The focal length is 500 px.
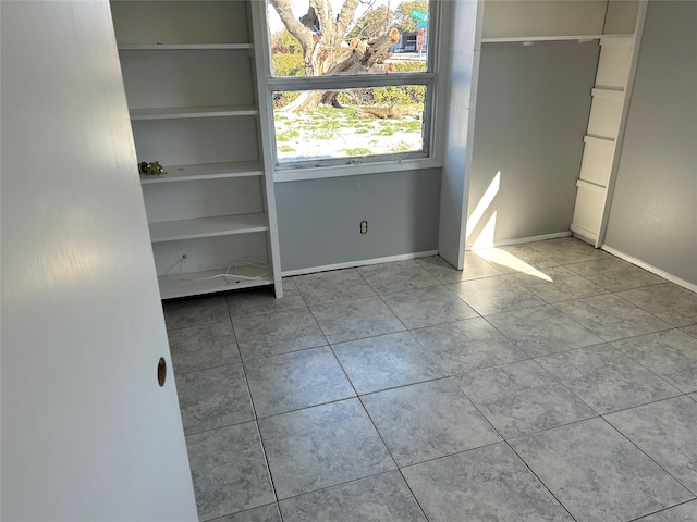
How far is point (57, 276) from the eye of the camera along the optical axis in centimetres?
57

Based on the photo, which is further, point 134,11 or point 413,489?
point 134,11

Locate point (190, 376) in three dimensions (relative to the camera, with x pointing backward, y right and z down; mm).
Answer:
(-2480, -787, 576)

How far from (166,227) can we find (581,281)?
2743mm

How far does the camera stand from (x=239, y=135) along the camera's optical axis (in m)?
3.07

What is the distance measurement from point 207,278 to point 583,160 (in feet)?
9.79

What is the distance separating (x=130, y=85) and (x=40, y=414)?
8.79 feet

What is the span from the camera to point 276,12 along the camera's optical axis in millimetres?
2936

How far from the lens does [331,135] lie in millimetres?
3336

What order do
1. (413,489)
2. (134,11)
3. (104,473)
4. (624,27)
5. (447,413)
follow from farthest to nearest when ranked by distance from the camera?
(624,27), (134,11), (447,413), (413,489), (104,473)

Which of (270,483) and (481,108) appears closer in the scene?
(270,483)

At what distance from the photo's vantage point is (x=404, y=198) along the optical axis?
3.61 metres

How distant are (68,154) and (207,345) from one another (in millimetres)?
2263

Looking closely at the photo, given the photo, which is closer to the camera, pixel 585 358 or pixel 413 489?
pixel 413 489

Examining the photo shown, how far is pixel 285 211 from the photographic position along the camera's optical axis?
3354 millimetres

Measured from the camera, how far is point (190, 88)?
2.89 meters

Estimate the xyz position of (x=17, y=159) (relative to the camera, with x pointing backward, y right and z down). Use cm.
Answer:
(-51, -34, -10)

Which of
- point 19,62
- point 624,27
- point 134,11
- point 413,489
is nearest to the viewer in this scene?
point 19,62

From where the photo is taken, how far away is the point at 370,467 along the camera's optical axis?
193cm

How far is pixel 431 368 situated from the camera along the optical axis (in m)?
2.52

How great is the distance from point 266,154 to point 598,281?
2.37m

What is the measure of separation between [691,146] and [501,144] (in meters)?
1.16

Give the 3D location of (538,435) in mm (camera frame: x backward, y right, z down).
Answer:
(-2072, 789, 726)
